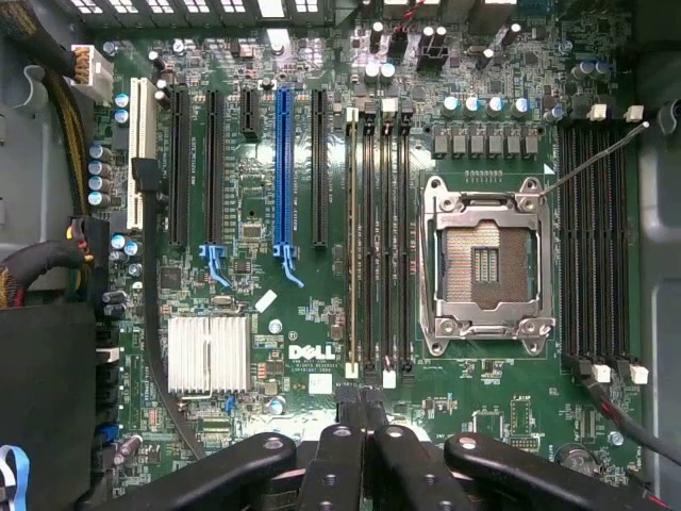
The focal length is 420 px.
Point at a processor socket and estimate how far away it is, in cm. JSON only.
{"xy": [483, 242], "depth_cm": 24.0}
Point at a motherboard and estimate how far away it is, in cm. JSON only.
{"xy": [367, 229], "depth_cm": 24.2}
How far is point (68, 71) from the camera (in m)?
0.20
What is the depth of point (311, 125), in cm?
24.2
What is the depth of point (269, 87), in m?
0.25
